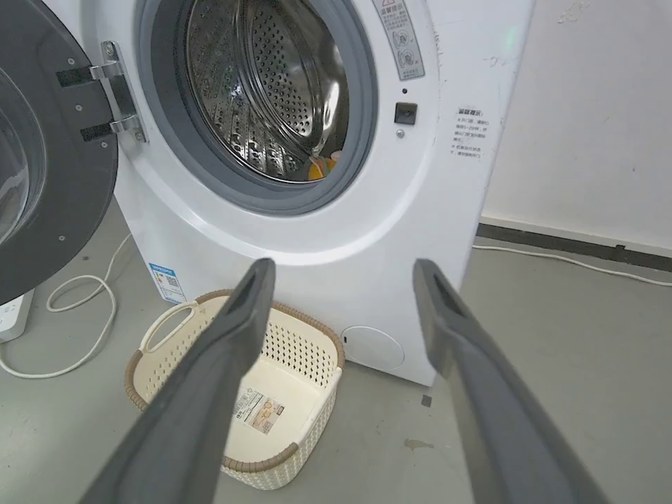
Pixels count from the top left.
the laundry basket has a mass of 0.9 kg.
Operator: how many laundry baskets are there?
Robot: just one
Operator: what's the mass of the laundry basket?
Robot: the laundry basket's mass is 0.9 kg.
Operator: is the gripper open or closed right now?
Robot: the gripper is open.
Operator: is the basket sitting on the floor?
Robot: yes, it is
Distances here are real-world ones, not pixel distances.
Operator: What distance separates point column 107, row 21 from point column 465, row 118?
Robot: 472 mm
